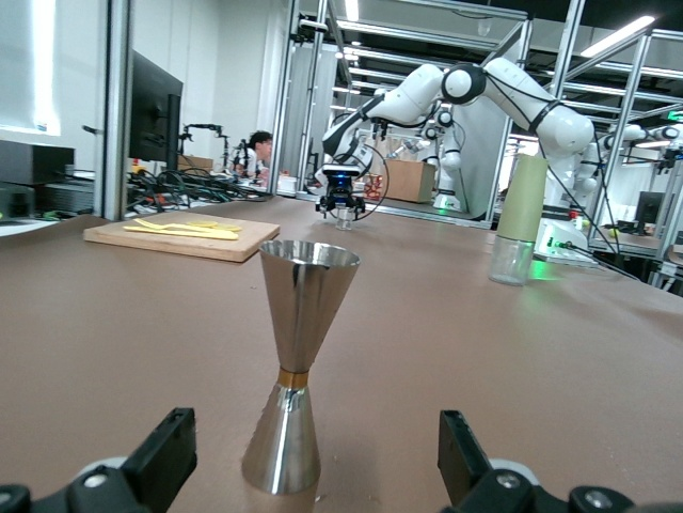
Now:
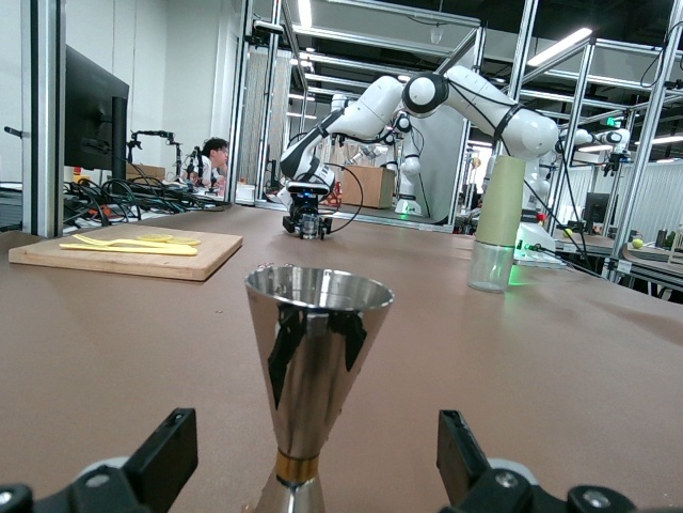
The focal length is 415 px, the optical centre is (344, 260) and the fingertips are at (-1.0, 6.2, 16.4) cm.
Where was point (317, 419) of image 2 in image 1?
[306, 341]
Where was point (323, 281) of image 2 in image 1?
[315, 251]
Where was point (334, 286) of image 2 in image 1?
[322, 255]
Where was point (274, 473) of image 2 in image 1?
[278, 384]
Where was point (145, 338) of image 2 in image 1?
[192, 304]
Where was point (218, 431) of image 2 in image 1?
[245, 373]
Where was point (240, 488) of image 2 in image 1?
[258, 408]
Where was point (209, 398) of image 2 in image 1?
[240, 350]
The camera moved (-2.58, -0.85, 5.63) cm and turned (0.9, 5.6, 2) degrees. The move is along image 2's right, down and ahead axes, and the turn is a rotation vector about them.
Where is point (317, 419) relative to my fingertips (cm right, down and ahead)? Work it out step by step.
In image 1: (306, 341)
Lens distortion: small
Without the rotation = (306, 341) rotated by (-0.9, -5.6, -2) degrees = (267, 351)
Parallax in y = 351 - 419 = -68 px
Pixels from centre = 351 - 260 = 91 px
Depth = (focal length × move down - pixels from centre × move ahead) / parallax = (415 × (-0.85) - 91 × 5.63) / (-68) = (-352.75 - 512.33) / (-68) = -865.08 / (-68) = 12.7 cm
Right of the camera = (x - centre x) × depth / focal length = (317 - 344) × 12.7 / 415 = -0.8 cm
Down from the camera = (y - centre y) × depth / focal length = (419 - 260) × 12.7 / 415 = 4.9 cm
Offset = (right, down, depth) - fingertips = (-0.8, 4.9, 12.7) - (-1.0, 6.2, 16.4) = (0.2, -1.3, -3.7) cm
If I closed now, would that point be between the fingertips? maybe
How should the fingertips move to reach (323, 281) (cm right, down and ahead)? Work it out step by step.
In image 1: (315, 251)
Lens distortion: small
Without the rotation = (315, 251) rotated by (-0.9, -5.6, -2) degrees = (274, 259)
Parallax in x = 274 - 323 = -49 px
Pixels from centre = 274 - 344 = -70 px
Depth = (focal length × move right - pixels from centre × move ahead) / parallax = (415 × (-2.58) - (-70) × 5.63) / (-49) = (-1070.7 - (-394.1)) / (-49) = -676.6 / (-49) = 13.8 cm
Right of the camera = (x - centre x) × depth / focal length = (323 - 344) × 13.8 / 415 = -0.7 cm
Down from the camera = (y - centre y) × depth / focal length = (281 - 260) × 13.8 / 415 = 0.7 cm
Offset = (right, down, depth) - fingertips = (-0.7, 0.7, 13.8) - (-1.0, 6.2, 16.4) = (0.3, -5.5, -2.6) cm
If I closed now, would that point be between the fingertips? no
